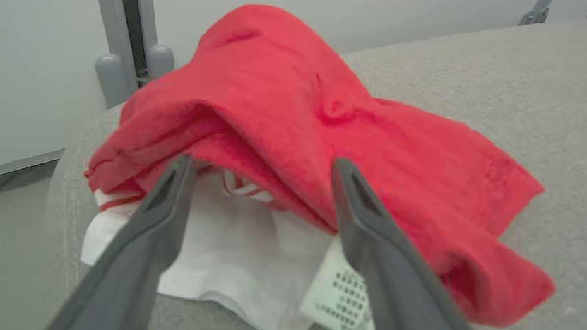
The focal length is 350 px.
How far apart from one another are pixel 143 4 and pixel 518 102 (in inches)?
18.84

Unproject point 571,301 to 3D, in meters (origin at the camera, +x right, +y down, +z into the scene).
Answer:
(0.135, 0.067, 0.176)

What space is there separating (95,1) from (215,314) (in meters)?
0.465

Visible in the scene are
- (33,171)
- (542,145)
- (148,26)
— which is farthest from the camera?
(33,171)

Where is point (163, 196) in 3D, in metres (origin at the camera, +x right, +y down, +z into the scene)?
(-0.034, 0.008, 0.089)

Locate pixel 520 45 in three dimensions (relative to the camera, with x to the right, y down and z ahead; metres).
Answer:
(0.249, -0.131, 0.386)

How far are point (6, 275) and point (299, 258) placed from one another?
1.854ft

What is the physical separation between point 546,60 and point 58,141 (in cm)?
68.5

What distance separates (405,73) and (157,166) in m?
0.266

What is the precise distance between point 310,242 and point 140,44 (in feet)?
1.591

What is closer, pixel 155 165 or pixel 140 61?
pixel 155 165

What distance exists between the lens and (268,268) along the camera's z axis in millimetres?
168

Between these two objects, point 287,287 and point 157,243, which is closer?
point 157,243

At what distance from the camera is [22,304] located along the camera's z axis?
0.473 meters

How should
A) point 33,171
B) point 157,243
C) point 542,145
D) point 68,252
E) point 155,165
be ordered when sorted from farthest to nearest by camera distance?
point 33,171
point 542,145
point 68,252
point 155,165
point 157,243

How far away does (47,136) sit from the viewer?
530mm

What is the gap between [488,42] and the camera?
38.8 centimetres

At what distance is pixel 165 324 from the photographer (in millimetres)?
161

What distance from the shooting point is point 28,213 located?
0.570 meters

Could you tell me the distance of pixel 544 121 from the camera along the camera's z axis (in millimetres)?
279

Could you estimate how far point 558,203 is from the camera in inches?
8.68

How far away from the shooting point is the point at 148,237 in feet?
0.248

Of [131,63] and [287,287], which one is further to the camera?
[131,63]
